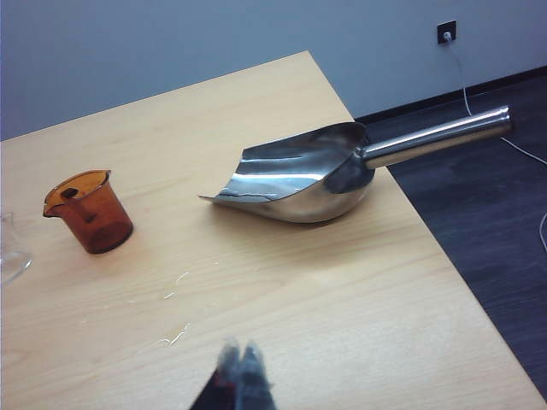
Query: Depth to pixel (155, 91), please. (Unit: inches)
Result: 65.8 inches
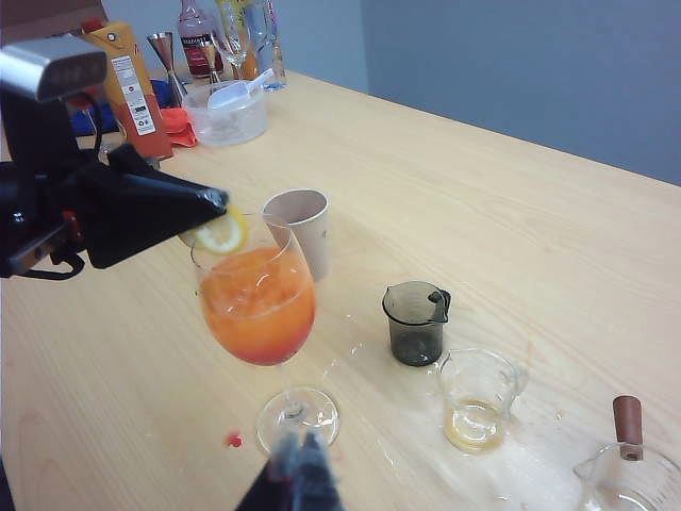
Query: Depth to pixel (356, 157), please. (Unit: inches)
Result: 32.4 inches
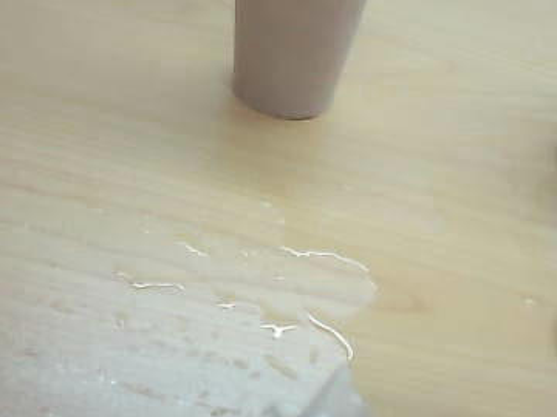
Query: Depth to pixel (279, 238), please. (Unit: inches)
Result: 11.4 inches
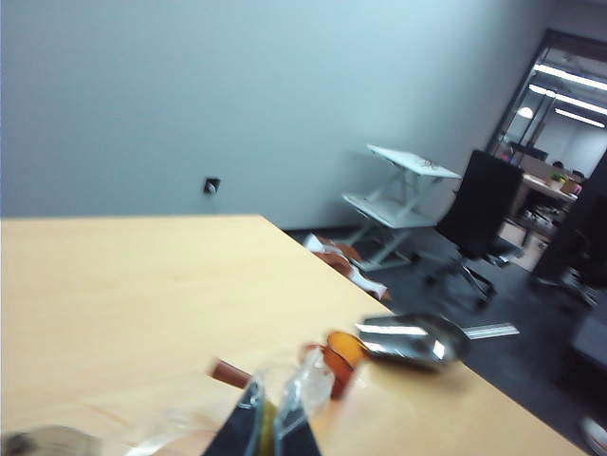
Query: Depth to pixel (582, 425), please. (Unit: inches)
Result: 80.1 inches
